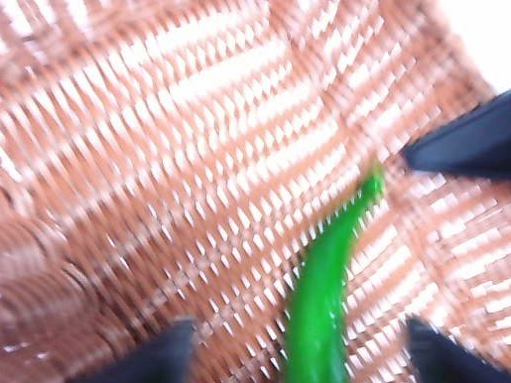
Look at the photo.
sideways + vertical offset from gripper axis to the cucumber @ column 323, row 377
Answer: right: 0.8 cm and down: 2.4 cm
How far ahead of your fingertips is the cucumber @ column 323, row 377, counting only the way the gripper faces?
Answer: 0.9 cm
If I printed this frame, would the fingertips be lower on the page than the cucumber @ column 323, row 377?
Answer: no
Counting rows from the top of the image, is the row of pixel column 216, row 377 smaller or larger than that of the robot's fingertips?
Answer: larger
